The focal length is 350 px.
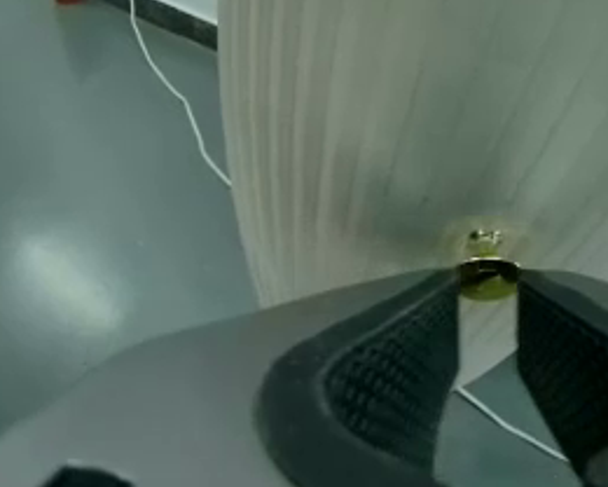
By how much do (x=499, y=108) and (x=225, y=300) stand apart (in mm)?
679

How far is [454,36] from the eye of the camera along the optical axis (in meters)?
0.074

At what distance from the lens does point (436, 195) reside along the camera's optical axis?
0.107 m

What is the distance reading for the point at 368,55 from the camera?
0.089 meters

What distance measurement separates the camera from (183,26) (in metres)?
1.145

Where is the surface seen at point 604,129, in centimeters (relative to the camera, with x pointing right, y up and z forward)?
(8.2, 2.7, 7.1)

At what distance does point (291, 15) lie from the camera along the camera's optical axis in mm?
96

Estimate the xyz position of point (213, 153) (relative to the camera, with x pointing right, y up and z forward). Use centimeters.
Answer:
(-22.4, 20.3, 91.1)

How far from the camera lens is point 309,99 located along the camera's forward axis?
0.357 ft

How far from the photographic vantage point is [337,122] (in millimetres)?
108

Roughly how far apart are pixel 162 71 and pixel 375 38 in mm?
1164

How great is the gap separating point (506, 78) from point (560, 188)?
41mm

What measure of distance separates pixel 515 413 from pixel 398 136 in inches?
26.62

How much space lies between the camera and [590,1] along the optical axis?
5.1 centimetres

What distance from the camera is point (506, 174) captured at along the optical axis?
3.63 inches

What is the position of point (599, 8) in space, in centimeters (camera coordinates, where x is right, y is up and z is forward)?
(6.8, 5.4, 5.1)
